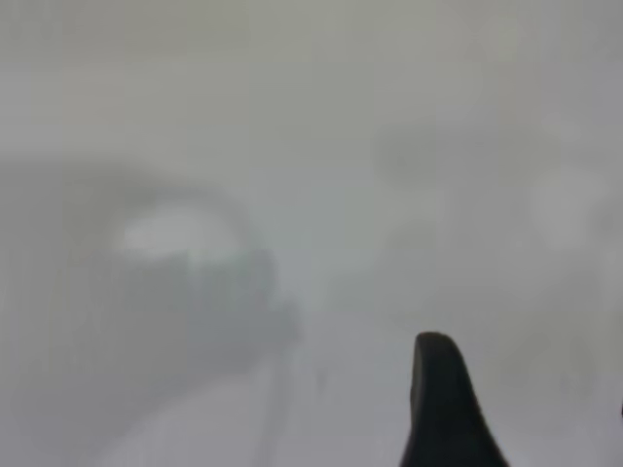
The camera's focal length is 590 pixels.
From where this photo was taken, how far away is the spot at (x=544, y=413)? Report lengths in centimetres. Write numbers in words.
thirty-five centimetres
Is the camera more than 20 centimetres away from the spot at (x=175, y=447)?
yes
Using depth, how far is the spot at (x=560, y=154) from the spot at (x=544, y=413)? Report lengths in centimetres. Write numbers in words.
fifteen centimetres
How much depth separates the spot at (x=12, y=55) from the spot at (x=312, y=374)? Report lengths in centimetres. Write numbers in words.
five centimetres
Distance between the spot at (x=380, y=449) and the spot at (x=430, y=145) please
Report lengths in centimetres. Write numbers in words.
sixteen centimetres
Determine the distance from the spot at (x=312, y=374) to the spot at (x=175, y=447). Report lengths in centimetres. Write numbers in words.
seven centimetres
